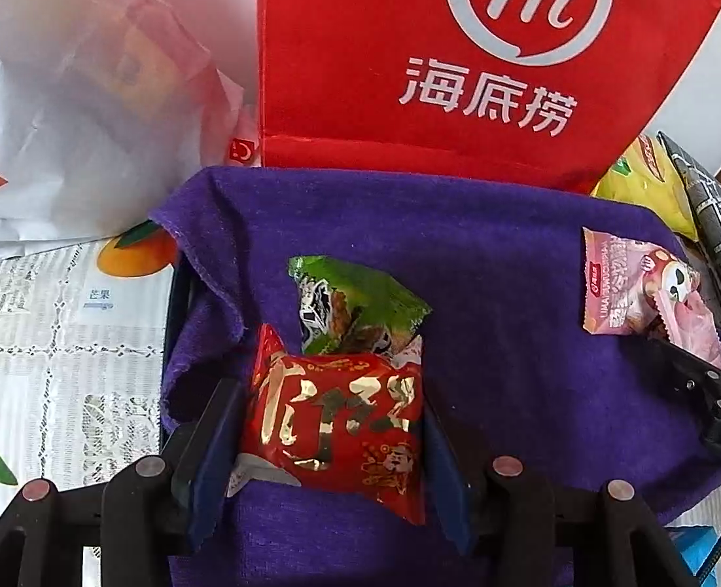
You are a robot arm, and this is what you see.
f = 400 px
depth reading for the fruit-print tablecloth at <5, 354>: 0.148 m
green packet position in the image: <355, 301>
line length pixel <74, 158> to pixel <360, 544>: 0.200 m
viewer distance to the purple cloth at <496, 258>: 0.232 m
